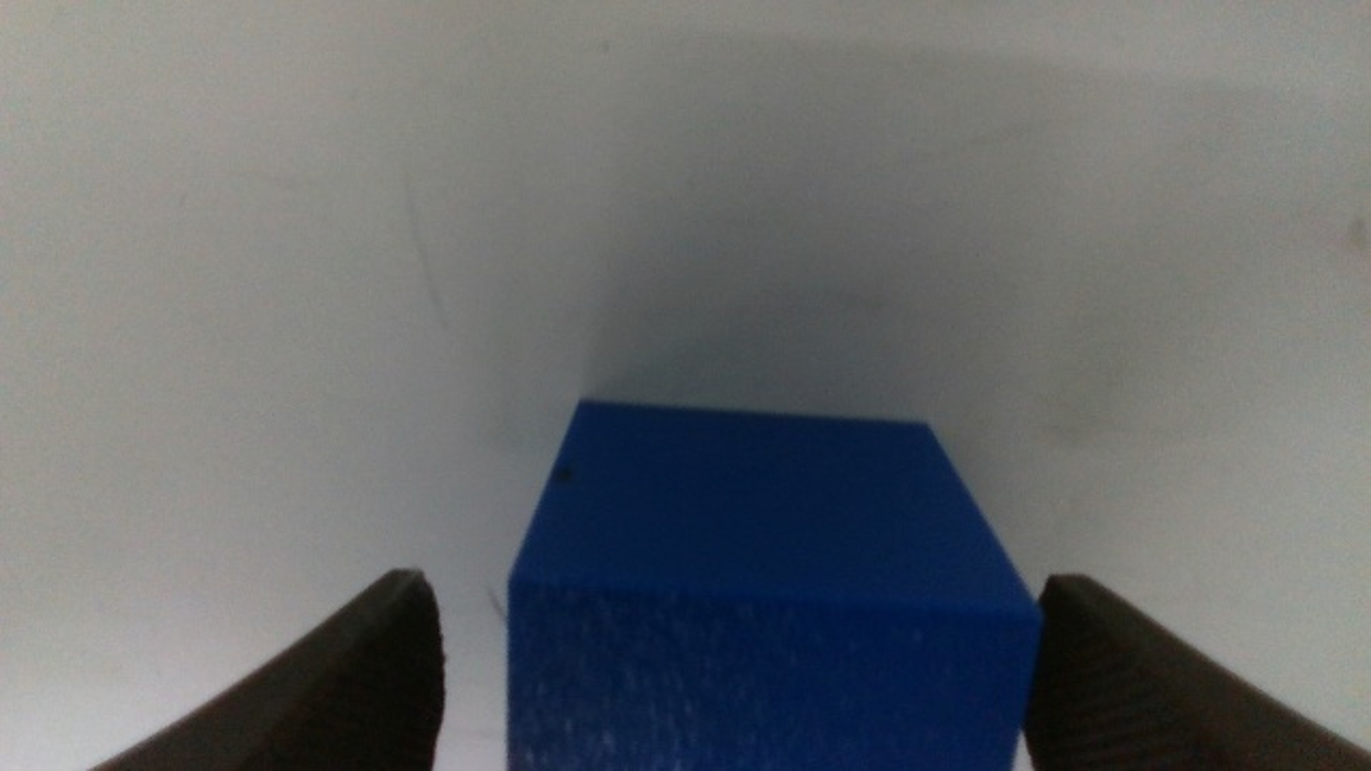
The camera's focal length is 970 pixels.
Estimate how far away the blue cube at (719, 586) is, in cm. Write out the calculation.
Physical size ~ 5.4 cm
Endpoints: (508, 586), (1025, 586)
Size in the image = 1025 - 508 = 517 px
Depth = focal length * physical size / size in the image = 970 * 5.4 / 517 = 10.1 cm
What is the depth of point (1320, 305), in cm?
13.8
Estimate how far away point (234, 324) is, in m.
0.146
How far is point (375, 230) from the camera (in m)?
0.141
